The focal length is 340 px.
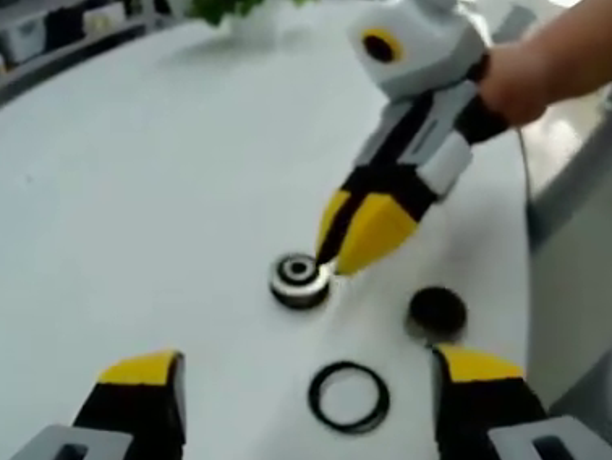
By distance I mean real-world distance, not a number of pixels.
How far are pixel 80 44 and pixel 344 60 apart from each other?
1923 millimetres

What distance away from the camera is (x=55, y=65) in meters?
1.741

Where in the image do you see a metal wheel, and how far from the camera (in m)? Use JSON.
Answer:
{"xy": [434, 311], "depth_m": 0.211}

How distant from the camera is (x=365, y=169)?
0.221m

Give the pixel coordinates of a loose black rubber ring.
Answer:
(350, 397)

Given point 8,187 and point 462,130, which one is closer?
point 462,130

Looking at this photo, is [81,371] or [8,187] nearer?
[81,371]

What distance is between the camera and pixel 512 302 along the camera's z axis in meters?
0.232

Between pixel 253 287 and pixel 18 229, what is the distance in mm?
299

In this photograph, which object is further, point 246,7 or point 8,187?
point 246,7

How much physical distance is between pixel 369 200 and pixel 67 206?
13.36 inches

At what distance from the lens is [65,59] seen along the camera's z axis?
1.784 m

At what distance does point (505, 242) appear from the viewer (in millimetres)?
277

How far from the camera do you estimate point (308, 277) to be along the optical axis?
23.7cm

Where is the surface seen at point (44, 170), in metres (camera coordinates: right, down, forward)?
(-0.375, -0.074, 0.385)

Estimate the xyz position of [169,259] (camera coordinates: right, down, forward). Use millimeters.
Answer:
(-115, 27, 275)

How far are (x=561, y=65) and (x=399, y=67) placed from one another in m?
0.134

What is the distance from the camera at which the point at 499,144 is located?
399 millimetres

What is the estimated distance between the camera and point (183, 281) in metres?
0.259
